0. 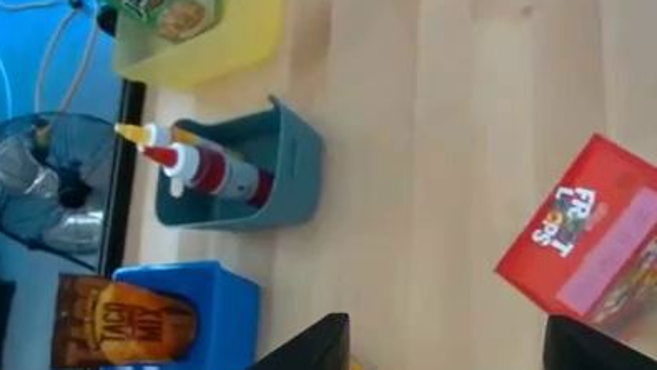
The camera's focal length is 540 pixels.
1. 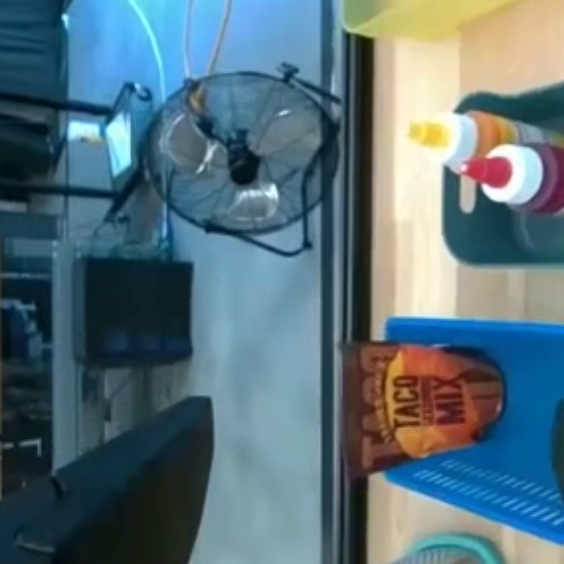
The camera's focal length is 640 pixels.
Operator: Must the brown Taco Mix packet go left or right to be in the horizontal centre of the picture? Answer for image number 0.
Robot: right
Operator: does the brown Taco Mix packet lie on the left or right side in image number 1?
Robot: right
